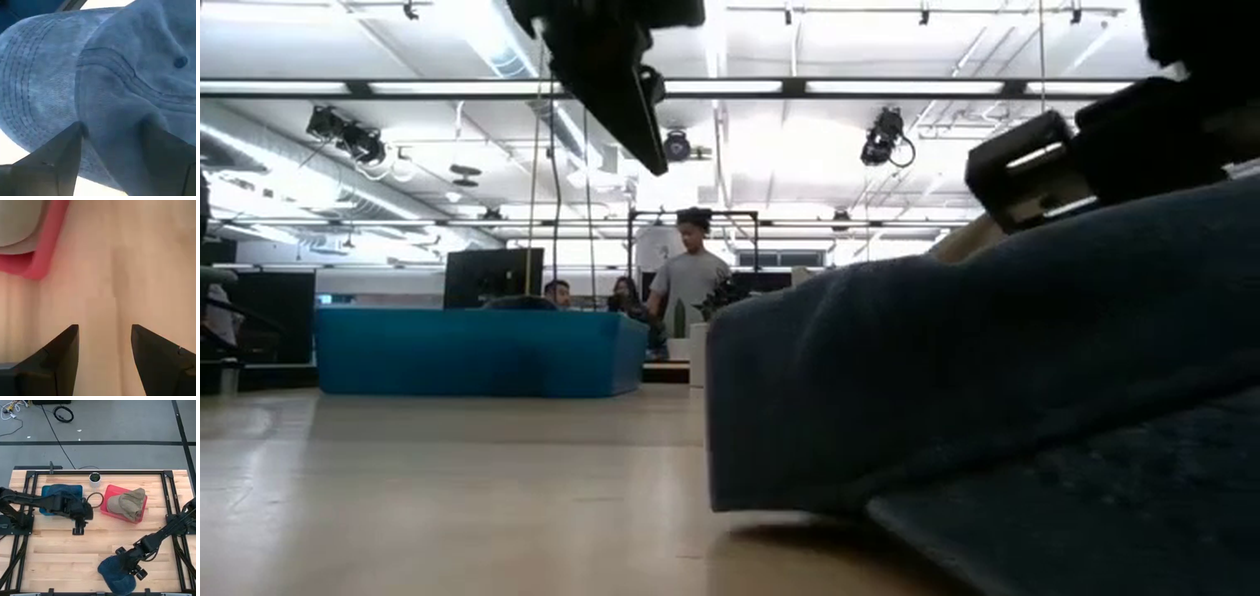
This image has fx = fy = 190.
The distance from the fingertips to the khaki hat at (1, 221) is 21.3 cm.
